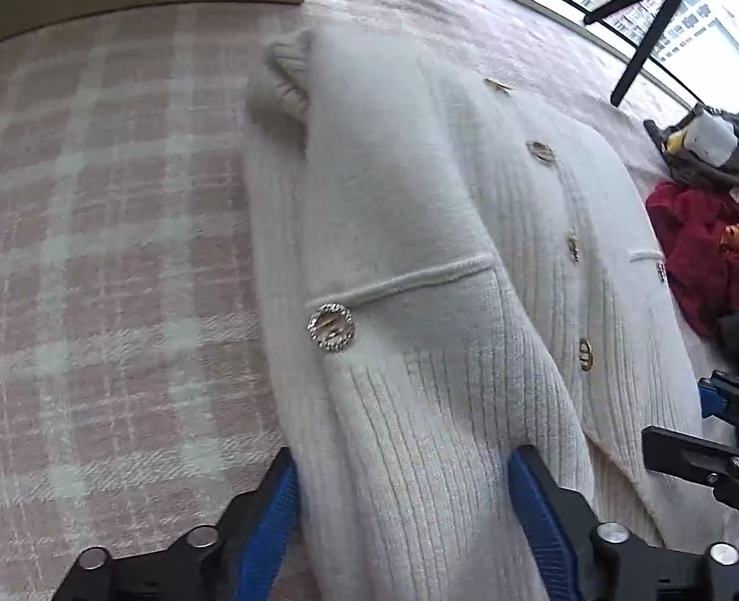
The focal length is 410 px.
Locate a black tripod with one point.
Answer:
(660, 22)

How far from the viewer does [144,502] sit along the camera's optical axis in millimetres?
104

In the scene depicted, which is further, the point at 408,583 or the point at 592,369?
the point at 592,369

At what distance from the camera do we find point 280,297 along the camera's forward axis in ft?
0.46

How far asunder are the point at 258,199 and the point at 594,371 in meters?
0.14

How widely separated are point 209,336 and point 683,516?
23.0cm

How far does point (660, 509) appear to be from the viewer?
0.418 ft

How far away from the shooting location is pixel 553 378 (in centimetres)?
10.5

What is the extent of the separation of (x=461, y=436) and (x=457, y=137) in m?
0.10

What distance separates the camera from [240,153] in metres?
0.16

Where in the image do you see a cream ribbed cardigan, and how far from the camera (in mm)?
(416,268), 106 mm

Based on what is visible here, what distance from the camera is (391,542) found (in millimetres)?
87

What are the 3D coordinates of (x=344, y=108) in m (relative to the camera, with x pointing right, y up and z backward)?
(-0.009, 0.061, -0.118)

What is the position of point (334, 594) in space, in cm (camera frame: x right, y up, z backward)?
(-1.3, -8.5, -9.5)

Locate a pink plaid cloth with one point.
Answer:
(53, 295)

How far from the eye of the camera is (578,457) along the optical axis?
0.10 metres

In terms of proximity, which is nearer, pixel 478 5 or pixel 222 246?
pixel 222 246

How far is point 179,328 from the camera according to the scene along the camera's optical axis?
129mm

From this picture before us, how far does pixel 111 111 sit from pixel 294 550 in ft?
0.66

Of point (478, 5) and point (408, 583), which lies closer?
point (408, 583)
